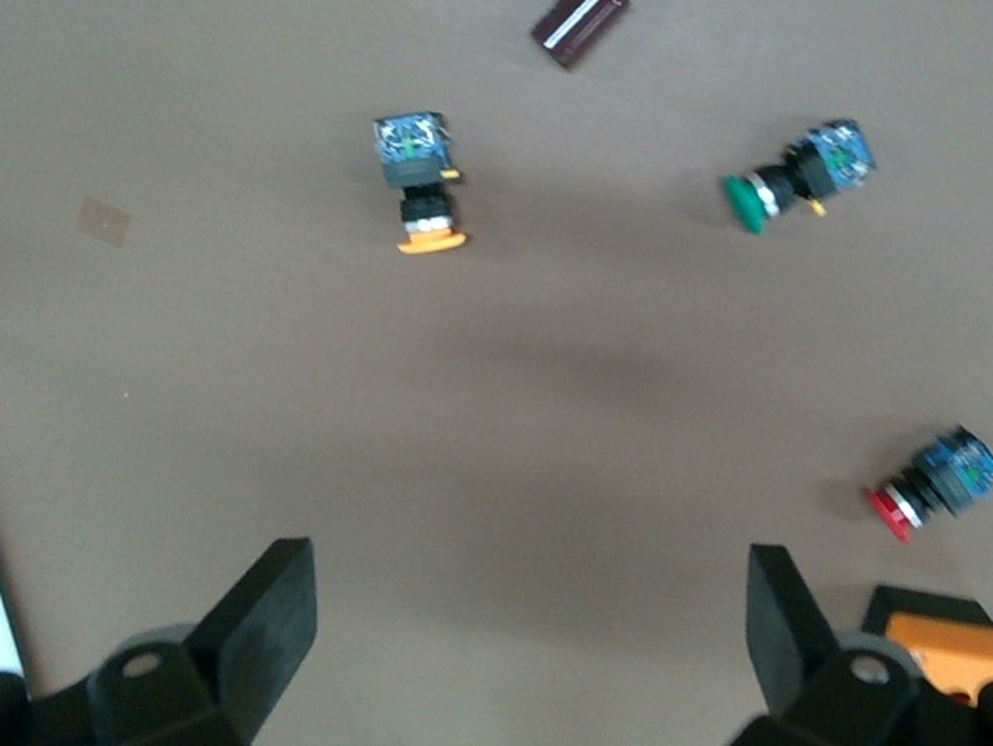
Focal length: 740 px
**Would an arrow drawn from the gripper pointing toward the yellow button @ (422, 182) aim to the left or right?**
Left.

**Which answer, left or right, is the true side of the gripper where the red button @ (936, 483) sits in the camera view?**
Right.

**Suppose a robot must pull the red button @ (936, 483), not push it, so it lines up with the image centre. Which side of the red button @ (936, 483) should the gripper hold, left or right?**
Left.

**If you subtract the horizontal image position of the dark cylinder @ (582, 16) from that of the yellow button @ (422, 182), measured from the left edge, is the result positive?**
No.

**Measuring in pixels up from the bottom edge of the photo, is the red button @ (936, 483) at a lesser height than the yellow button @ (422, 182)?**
Yes.

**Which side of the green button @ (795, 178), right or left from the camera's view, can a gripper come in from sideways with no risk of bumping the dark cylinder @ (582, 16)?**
Right.

